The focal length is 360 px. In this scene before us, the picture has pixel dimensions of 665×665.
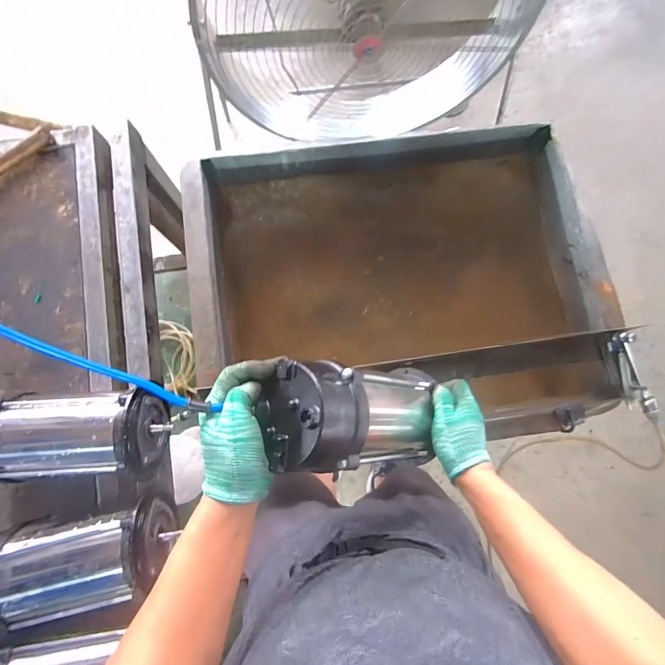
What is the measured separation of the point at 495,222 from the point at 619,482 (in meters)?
1.190

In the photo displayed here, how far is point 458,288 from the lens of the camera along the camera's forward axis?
818mm

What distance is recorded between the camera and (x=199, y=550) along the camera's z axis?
0.319m

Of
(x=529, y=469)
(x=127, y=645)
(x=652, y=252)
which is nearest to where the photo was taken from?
(x=127, y=645)

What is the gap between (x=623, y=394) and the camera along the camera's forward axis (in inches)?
23.92

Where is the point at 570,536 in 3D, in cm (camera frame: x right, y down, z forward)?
(86.8, 74.2, 129.7)

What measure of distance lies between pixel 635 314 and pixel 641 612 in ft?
5.491

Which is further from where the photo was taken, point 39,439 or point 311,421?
point 39,439

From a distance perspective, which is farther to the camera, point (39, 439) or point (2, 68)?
point (2, 68)

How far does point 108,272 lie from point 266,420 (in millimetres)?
465

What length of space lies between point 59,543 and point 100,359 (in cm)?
27.3

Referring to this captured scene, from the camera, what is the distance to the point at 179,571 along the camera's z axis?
0.312 meters

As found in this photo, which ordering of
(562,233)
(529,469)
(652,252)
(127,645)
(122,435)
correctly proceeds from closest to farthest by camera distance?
1. (127,645)
2. (122,435)
3. (562,233)
4. (529,469)
5. (652,252)

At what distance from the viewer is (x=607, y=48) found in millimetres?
1586

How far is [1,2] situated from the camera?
5.122 ft

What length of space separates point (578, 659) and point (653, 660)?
0.057 metres

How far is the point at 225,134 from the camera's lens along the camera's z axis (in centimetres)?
151.1

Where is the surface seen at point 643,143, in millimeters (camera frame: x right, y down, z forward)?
(1353, -822, 1548)

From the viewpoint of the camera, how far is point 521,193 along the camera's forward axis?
748 millimetres

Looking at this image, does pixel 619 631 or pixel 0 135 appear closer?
pixel 619 631

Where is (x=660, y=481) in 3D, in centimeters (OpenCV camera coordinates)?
(117.5, 53.5, 127.6)

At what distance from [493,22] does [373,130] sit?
41.6 cm

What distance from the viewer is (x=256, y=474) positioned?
1.149ft
